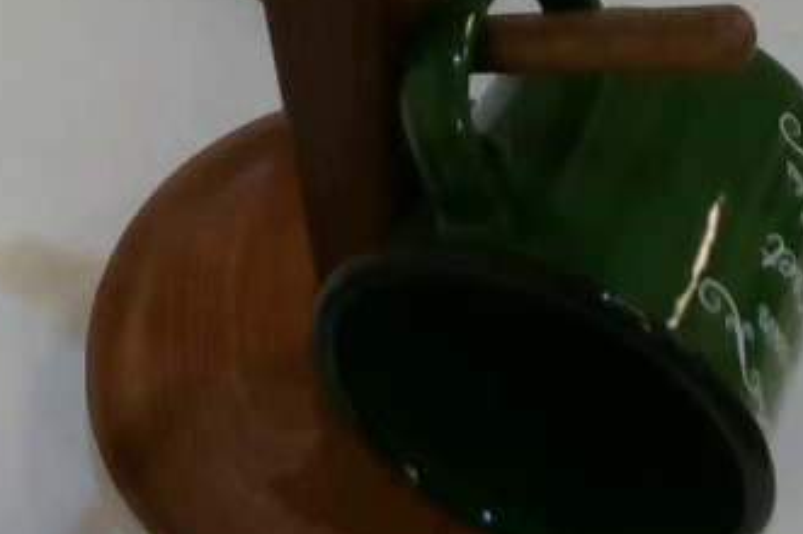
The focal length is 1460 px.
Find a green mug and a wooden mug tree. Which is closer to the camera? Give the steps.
Green mug: pixel (564, 353), depth ≈ 30.2 cm
Wooden mug tree: pixel (231, 457), depth ≈ 35.7 cm
Depths: 30.2 < 35.7
Answer: green mug
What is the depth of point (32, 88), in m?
0.418
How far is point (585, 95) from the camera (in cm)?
25.9
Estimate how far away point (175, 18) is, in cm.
43.1
